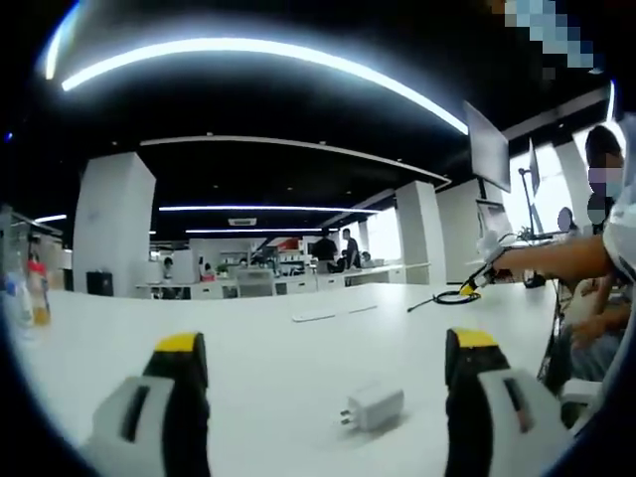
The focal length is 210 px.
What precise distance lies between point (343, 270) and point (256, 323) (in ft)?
11.08

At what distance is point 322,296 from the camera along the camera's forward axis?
103.1 centimetres

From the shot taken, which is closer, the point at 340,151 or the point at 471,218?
the point at 340,151

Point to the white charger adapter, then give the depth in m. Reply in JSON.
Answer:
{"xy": [374, 407], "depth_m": 0.137}

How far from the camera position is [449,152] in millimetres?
3489

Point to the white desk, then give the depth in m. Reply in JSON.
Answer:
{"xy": [248, 347], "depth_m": 0.381}

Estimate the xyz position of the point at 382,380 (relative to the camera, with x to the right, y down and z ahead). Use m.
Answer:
(0.080, 0.192, 0.227)

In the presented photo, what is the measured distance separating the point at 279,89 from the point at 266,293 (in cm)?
236.7

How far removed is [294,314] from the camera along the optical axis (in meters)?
0.68

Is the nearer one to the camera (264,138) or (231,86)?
(231,86)

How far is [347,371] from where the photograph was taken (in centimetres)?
26.9

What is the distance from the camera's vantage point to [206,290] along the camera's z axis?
2138mm

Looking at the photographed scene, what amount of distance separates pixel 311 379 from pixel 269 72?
2.55 meters

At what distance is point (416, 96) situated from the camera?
1784 millimetres

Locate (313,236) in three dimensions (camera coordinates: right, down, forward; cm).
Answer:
(-28.4, -6.8, 661.3)

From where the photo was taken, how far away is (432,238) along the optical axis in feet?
14.73

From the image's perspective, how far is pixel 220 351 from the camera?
34.5 centimetres

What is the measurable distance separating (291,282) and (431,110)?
9.299ft

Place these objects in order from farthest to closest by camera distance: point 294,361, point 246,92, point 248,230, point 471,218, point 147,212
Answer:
point 248,230 → point 471,218 → point 147,212 → point 246,92 → point 294,361
